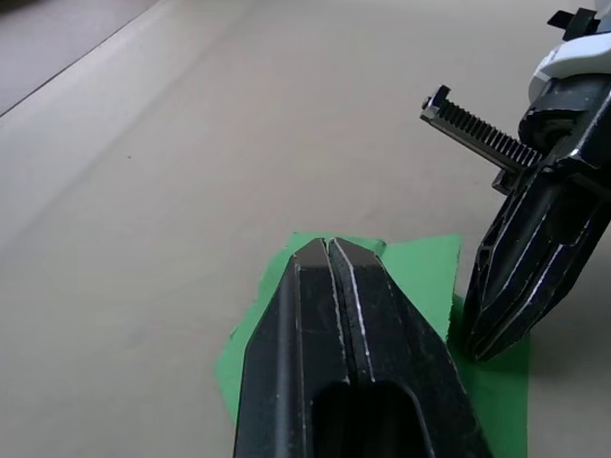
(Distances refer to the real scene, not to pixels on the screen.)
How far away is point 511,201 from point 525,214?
0.01 metres

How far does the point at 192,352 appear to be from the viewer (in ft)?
0.52

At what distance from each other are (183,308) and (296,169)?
0.316 feet

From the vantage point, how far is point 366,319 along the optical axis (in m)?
0.07

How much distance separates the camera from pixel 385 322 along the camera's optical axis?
0.214ft

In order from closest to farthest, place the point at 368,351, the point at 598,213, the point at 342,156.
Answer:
the point at 368,351 → the point at 598,213 → the point at 342,156

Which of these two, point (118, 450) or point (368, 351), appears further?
point (118, 450)

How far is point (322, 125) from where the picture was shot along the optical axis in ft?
0.84

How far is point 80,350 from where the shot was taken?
0.15 metres

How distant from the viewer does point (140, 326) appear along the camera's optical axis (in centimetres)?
16.0

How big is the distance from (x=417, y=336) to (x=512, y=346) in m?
0.13

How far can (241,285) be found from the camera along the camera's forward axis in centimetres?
17.9

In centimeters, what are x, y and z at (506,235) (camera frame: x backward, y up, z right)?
(-16.7, -0.2, 7.5)

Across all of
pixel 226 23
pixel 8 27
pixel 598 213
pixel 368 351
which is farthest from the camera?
pixel 226 23

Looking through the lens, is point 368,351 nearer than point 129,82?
Yes

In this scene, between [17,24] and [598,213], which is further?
[17,24]

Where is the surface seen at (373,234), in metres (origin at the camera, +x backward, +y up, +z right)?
(-0.210, -0.002, 0.032)

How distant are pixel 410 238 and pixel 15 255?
0.551 feet

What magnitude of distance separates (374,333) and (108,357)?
120 mm

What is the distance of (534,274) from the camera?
0.528ft

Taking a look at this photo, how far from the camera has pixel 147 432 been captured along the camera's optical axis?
0.14 meters

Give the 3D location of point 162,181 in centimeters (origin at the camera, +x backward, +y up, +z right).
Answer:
(-20.8, 2.3, -6.8)

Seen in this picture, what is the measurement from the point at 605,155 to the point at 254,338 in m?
0.14
